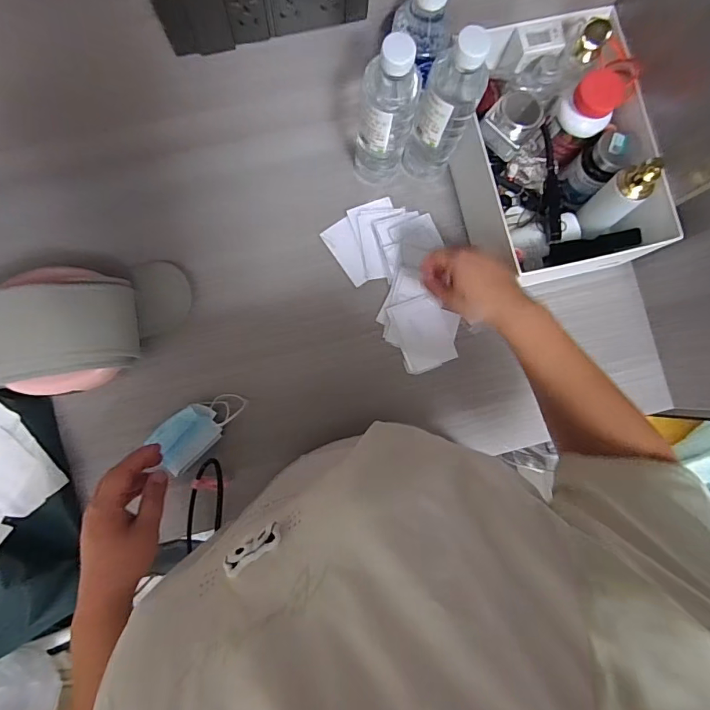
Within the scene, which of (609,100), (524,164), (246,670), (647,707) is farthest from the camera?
(524,164)

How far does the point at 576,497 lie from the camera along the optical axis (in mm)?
297

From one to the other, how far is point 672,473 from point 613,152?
1.260 ft

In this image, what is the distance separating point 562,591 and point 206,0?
51.8cm

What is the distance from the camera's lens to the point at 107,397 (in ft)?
1.878

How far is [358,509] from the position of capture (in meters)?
0.268

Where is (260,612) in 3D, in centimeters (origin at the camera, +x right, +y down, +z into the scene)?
(-5.4, 14.7, 25.3)

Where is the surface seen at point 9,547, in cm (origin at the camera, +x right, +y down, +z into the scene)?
(-40.6, 22.6, 52.3)

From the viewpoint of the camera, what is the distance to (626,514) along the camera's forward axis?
276 mm

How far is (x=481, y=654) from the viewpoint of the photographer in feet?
0.626

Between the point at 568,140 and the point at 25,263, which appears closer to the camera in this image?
the point at 568,140

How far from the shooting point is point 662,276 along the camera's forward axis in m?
0.597

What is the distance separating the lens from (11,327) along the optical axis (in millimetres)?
509

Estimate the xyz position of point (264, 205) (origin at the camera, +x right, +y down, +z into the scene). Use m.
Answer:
(-0.120, -0.197, 0.588)

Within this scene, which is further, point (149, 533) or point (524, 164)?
point (524, 164)

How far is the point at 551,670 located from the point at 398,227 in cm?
51.8

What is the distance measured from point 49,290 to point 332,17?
425 mm

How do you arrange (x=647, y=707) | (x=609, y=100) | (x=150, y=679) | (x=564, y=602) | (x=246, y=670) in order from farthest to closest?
(x=609, y=100)
(x=150, y=679)
(x=246, y=670)
(x=564, y=602)
(x=647, y=707)

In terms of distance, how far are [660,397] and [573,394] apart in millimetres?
312

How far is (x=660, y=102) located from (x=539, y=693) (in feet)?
1.956

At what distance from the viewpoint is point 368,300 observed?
0.616 m

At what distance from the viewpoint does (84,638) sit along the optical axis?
15.08 inches
